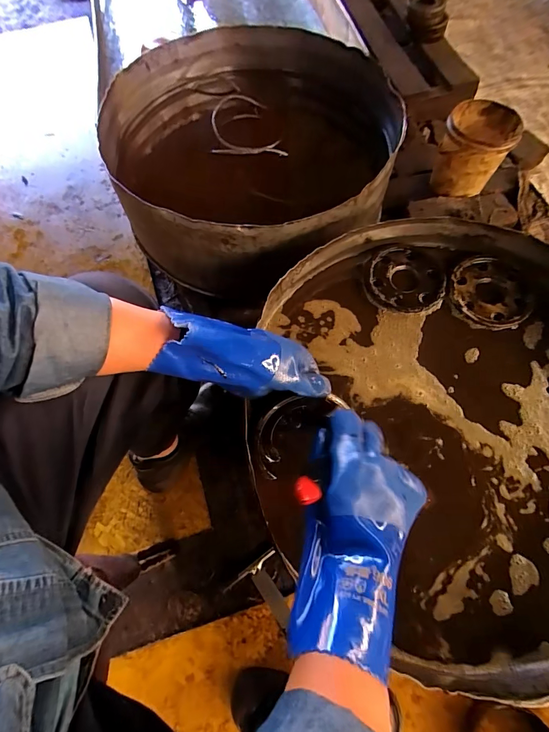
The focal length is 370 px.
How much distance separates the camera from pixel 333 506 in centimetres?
31.7

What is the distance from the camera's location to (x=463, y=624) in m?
0.445

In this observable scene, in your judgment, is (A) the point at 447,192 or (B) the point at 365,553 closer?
(B) the point at 365,553

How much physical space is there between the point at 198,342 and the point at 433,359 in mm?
344

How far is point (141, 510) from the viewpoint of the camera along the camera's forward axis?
0.719 metres

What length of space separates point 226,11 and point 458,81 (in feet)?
2.603

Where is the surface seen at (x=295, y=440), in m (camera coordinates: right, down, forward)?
(0.027, 0.096, 0.477)

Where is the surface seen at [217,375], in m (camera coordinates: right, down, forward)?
(-0.058, 0.010, 0.377)

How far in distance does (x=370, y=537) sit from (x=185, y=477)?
0.515 metres

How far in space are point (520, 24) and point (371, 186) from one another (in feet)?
3.424

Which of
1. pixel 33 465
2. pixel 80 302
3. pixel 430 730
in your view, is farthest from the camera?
pixel 430 730

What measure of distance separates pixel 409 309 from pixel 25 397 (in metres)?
0.485

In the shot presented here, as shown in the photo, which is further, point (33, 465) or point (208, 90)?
point (208, 90)

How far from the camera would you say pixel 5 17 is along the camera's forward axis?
4.639 ft

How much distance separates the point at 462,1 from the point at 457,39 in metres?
0.148

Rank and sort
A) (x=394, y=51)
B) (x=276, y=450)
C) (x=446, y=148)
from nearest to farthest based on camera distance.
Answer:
(x=276, y=450), (x=446, y=148), (x=394, y=51)

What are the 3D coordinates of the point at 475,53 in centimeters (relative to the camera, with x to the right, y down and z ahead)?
(58.1, -90.3, 106.7)

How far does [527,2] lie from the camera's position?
1.103 m

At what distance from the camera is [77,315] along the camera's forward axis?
12.48 inches

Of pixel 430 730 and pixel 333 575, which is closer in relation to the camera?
pixel 333 575

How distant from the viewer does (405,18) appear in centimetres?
96.3

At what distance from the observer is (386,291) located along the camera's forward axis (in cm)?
55.2

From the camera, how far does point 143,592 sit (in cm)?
65.6
